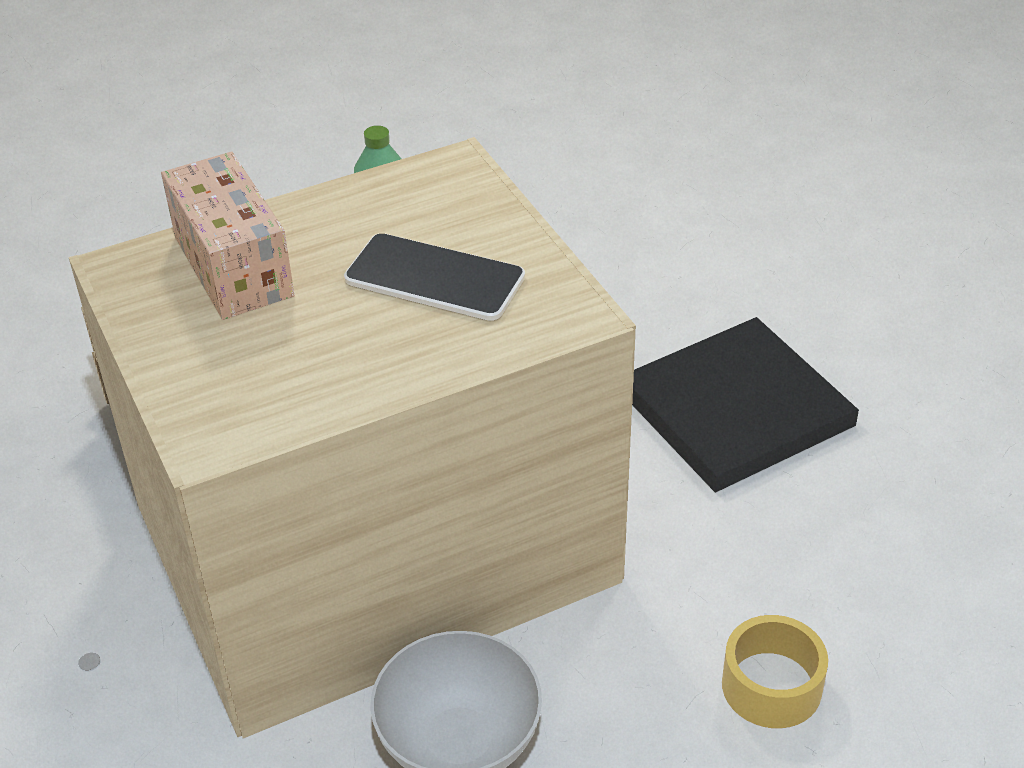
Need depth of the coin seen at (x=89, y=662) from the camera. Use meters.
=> 1.46m.
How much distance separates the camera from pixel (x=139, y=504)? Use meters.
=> 1.58m.
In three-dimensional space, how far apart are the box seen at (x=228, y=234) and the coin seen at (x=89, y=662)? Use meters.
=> 0.46m.
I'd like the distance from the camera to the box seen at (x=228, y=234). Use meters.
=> 1.28m.
